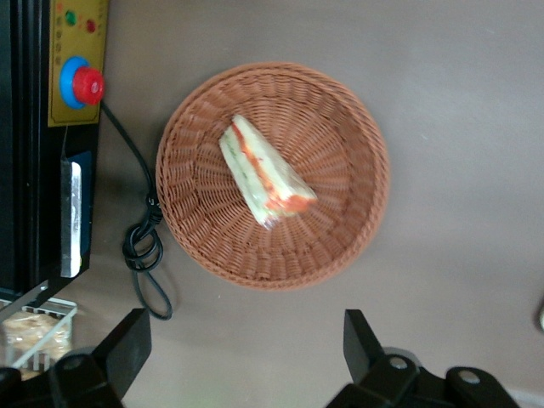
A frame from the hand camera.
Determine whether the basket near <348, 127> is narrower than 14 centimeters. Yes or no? no
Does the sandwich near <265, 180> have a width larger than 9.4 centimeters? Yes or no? no
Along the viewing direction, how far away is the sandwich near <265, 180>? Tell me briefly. The camera is 35.4 centimeters from the sandwich near <265, 180>.
